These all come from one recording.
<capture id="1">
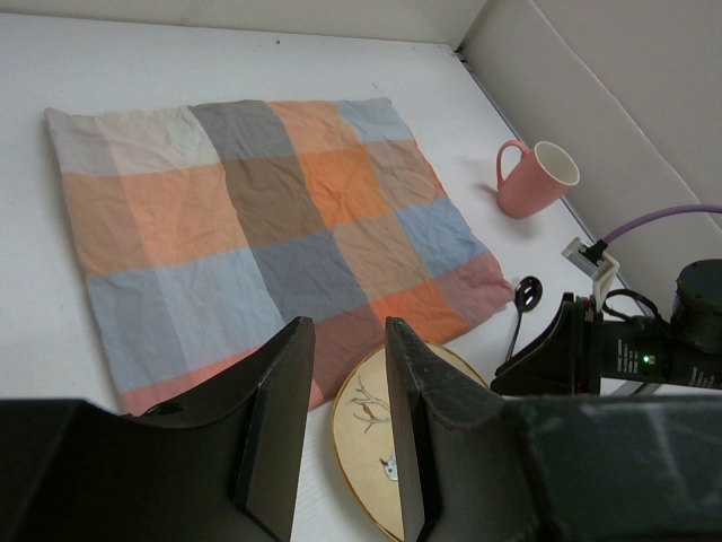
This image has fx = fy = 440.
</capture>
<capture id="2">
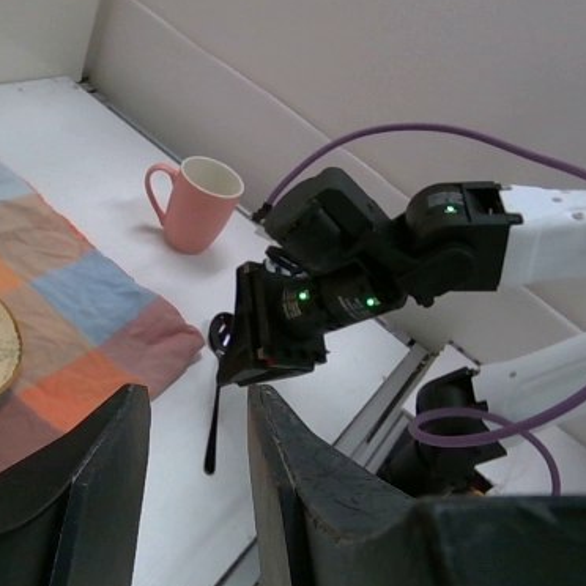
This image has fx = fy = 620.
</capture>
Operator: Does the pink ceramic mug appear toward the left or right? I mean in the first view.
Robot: right
